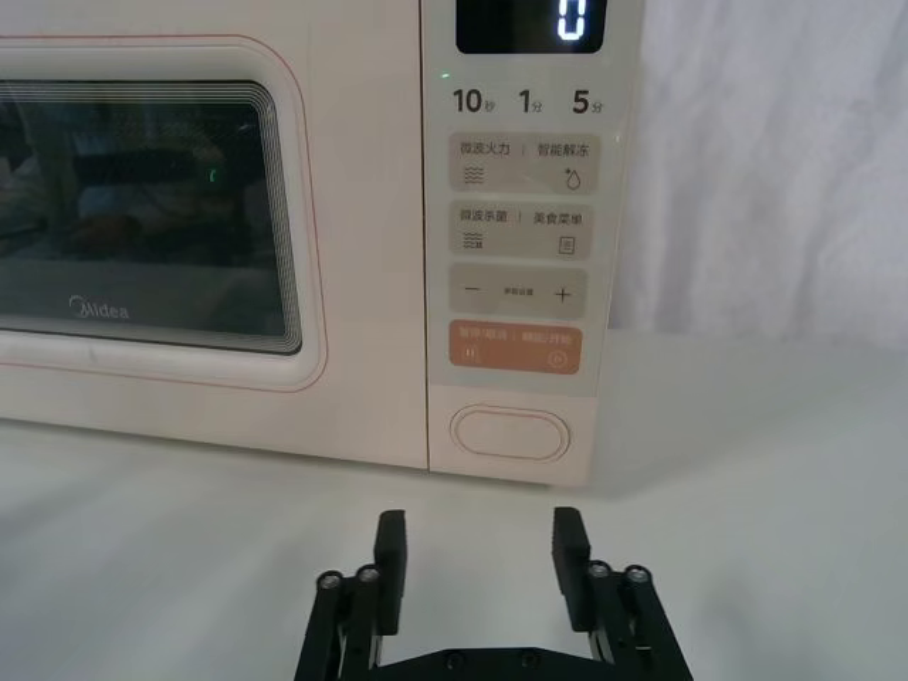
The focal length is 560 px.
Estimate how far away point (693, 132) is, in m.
0.485
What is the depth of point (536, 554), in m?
0.256
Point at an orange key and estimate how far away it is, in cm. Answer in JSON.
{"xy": [518, 348], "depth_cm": 24.9}
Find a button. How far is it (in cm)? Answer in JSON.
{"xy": [510, 436], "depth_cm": 27.0}
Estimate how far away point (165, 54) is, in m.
0.224
